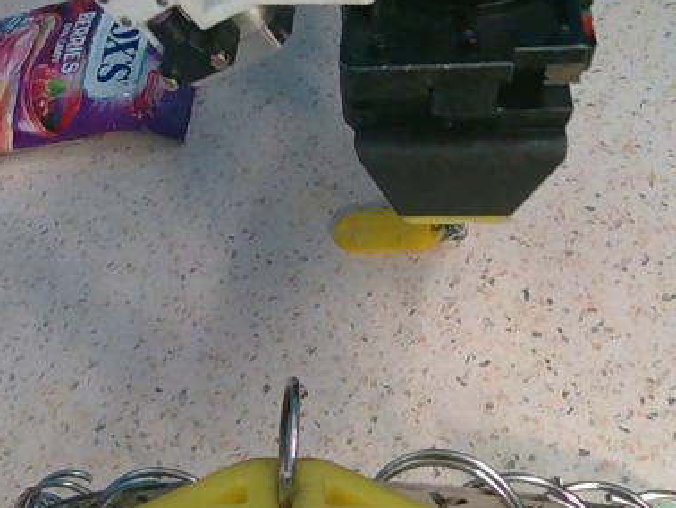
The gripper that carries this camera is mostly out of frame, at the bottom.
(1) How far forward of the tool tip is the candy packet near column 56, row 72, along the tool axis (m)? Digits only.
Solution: 0.329
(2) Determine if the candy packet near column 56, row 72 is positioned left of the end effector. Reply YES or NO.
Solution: YES
